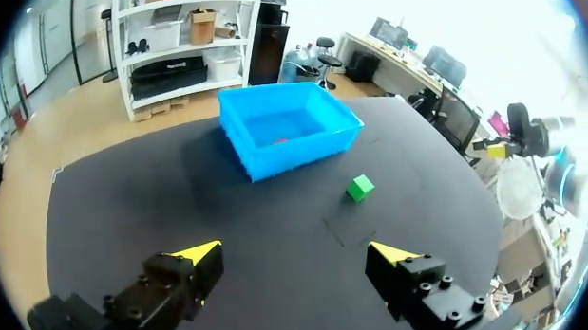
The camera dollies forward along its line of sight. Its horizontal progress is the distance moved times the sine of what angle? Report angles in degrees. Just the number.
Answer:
44
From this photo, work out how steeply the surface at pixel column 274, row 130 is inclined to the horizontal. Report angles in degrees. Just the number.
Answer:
4
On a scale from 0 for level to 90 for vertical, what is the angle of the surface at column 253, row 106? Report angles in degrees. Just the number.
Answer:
85
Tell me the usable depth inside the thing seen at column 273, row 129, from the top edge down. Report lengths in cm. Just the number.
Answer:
7
